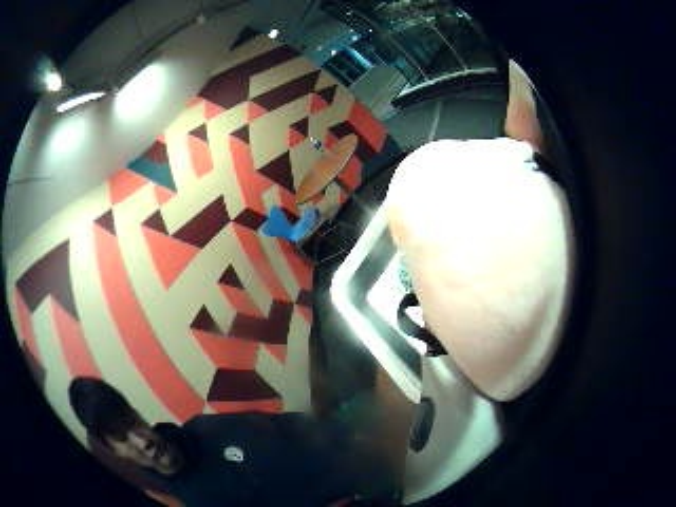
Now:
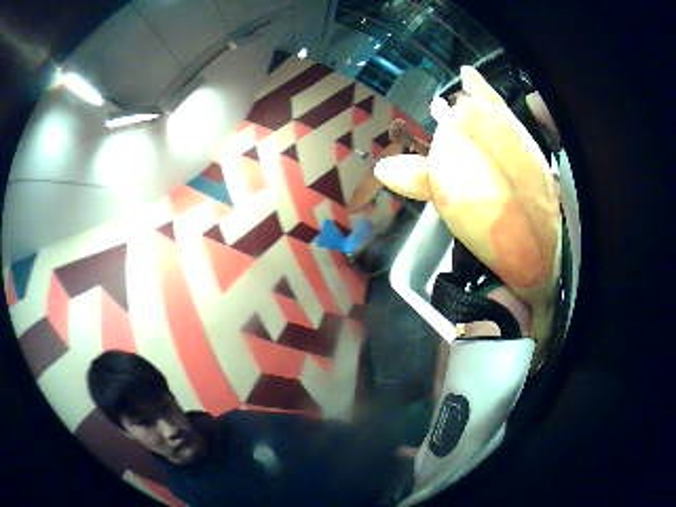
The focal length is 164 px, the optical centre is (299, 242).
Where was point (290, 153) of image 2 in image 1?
[241, 134]
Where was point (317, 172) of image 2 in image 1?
[268, 156]
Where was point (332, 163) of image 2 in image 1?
[284, 148]
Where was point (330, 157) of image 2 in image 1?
[283, 142]
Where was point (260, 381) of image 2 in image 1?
[217, 377]
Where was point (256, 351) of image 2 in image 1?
[208, 346]
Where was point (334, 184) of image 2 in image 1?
[284, 170]
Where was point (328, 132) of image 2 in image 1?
[283, 115]
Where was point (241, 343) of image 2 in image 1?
[192, 339]
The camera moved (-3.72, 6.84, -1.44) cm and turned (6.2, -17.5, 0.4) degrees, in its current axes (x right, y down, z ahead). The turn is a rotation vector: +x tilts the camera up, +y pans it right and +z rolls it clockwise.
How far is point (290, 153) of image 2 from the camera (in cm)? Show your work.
Same point in image 1: (241, 134)
Lens distortion: too large to triangulate
Depth ≈ 233.9 cm
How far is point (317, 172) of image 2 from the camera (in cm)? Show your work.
Same point in image 1: (268, 156)
Lens distortion: too large to triangulate
Depth ≈ 240.3 cm
